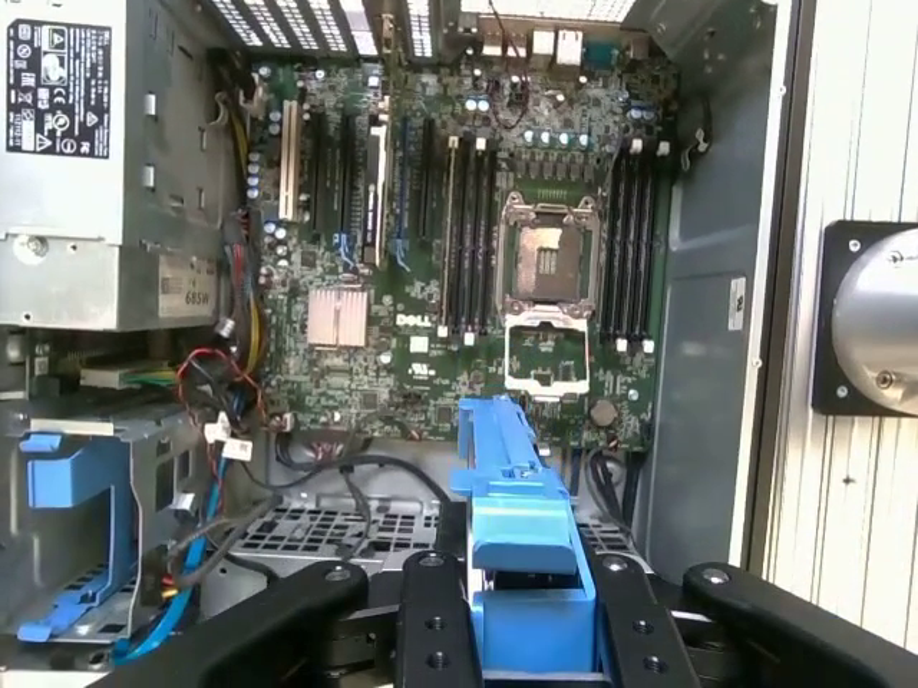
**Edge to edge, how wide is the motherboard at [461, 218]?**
0.308 m

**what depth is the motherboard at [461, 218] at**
0.434 m

